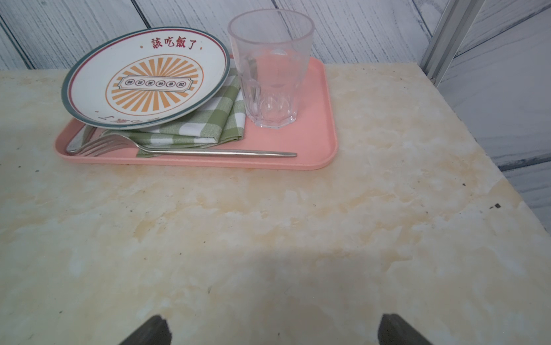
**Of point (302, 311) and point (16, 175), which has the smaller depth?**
point (302, 311)

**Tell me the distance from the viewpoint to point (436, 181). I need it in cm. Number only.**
21.9

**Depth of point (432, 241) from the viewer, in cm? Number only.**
18.2

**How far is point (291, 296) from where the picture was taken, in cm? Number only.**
15.7

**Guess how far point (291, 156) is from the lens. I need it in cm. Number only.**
23.0

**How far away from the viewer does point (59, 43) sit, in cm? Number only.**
37.6

